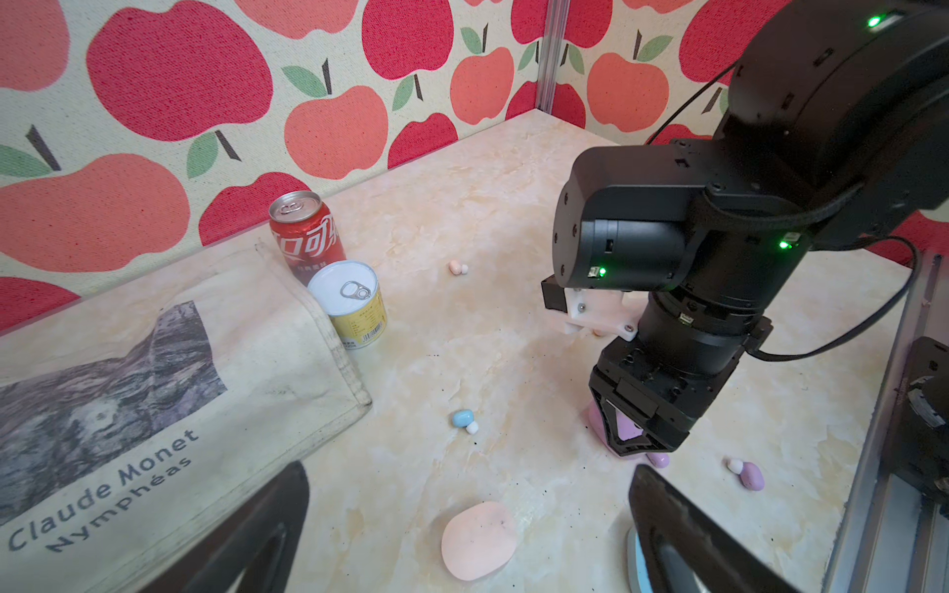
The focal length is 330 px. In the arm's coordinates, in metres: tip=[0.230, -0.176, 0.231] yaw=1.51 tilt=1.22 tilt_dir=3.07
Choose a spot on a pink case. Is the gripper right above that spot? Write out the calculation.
Pink case: at (477, 539)
Where the gripper would land: (466, 565)
Offset right in the image: about 0.008 m
Offset up in the image: about 0.015 m
Image right, in the arm's axes = (cos(yaw), sin(yaw)) = (cos(1.51), sin(1.51)) = (0.061, 0.998)
Image up, in the arm's axes = (-sin(yaw), cos(yaw)) = (-0.998, 0.061)
Move = offset right * image right + offset up * image up = 0.008 * (0.061, 0.998) + 0.015 * (-0.998, 0.061) = (-0.014, 0.009) m
Target = tip + move = (0.230, -0.176) + (-0.014, 0.009) = (0.216, -0.167) m
Distance to move = sqrt((-0.014)^2 + 0.009^2) = 0.017 m
Lined up (within 0.02 m)? 0.017 < 0.02, so yes
